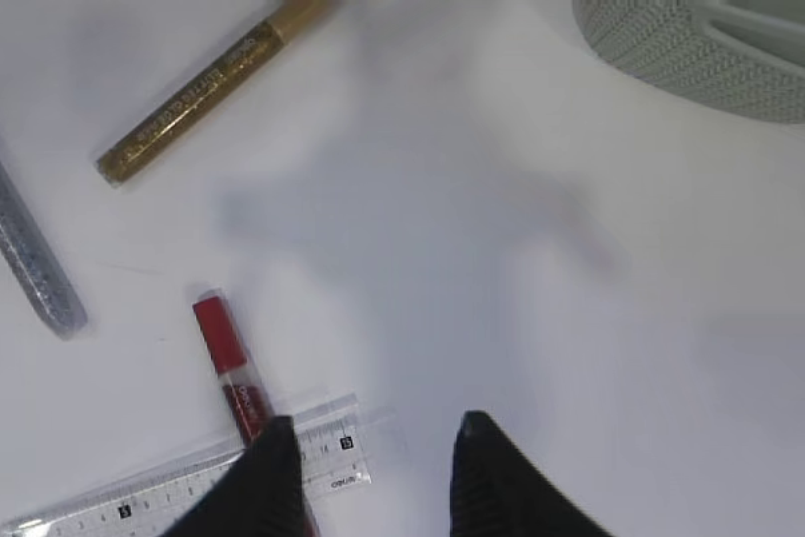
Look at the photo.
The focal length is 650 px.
> If a tool sits on the left side of the red glue pen at (239,377) in the camera's view and pushes it sideways, will the red glue pen at (239,377) move away from the gripper?
No
> Which is safer from a crop that removes the top part of the photo, the red glue pen at (239,377) or the gold glue pen at (278,30)?
The red glue pen
> I want a half-size crop that includes the red glue pen at (239,377). Which half do I discard, left or right?
Right
